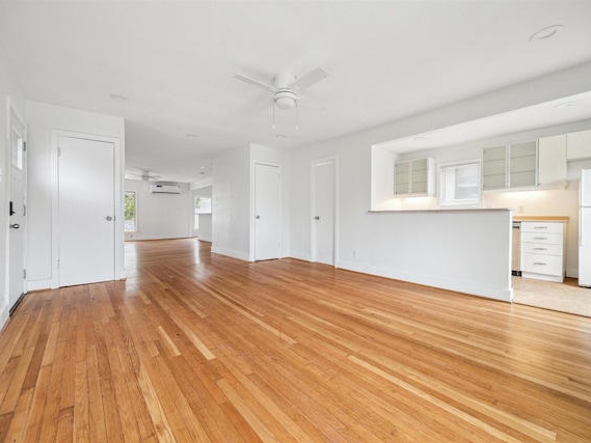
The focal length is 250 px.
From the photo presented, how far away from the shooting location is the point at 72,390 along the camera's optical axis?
1.46m

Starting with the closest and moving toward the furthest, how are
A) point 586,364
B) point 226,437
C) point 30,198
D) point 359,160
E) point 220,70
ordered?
1. point 226,437
2. point 586,364
3. point 220,70
4. point 30,198
5. point 359,160

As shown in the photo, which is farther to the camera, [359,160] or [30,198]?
[359,160]

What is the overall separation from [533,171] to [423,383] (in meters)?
4.24

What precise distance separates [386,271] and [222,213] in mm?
4169

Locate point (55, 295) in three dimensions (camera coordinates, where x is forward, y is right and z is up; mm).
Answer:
(3219, -3085, -947)

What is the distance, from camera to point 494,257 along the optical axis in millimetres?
3186

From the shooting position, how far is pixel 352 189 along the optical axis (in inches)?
190

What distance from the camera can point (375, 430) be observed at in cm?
121

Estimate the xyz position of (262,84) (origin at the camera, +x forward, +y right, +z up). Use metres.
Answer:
(2.57, -0.34, 1.40)

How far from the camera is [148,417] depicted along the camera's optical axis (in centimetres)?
127

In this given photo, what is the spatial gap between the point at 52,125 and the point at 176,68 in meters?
2.32

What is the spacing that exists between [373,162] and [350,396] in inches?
154

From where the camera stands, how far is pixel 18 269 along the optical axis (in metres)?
2.97

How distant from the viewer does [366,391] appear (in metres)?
1.48

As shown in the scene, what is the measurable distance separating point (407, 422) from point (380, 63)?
292 centimetres

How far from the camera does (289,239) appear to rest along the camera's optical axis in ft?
20.4

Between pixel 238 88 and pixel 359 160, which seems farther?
pixel 359 160

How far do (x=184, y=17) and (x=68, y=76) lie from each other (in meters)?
1.84

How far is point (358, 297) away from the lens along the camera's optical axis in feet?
10.5

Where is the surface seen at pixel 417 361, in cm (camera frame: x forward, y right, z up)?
(179, 85, -99)

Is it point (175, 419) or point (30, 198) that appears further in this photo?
point (30, 198)

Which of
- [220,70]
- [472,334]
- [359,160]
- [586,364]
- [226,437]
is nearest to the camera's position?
[226,437]
